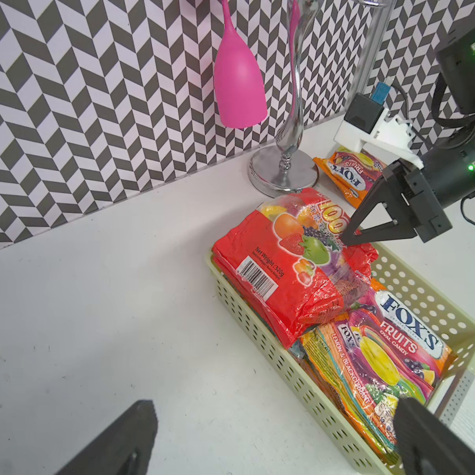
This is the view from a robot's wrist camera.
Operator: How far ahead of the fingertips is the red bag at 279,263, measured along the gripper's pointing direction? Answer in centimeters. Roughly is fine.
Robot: 20
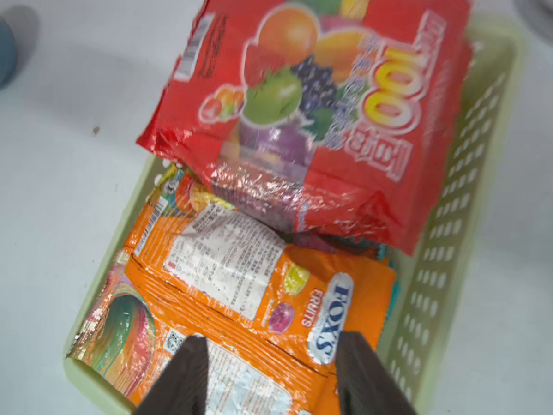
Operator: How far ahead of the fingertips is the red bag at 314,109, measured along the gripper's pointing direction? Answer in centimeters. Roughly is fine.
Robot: 10
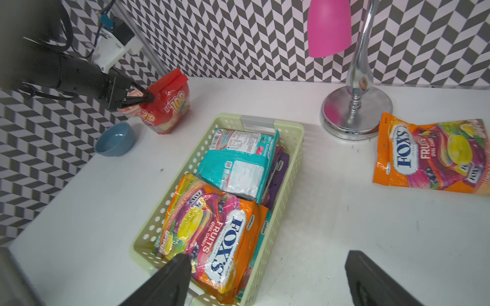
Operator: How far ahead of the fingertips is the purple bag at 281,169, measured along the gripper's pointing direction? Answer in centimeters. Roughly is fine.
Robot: 26
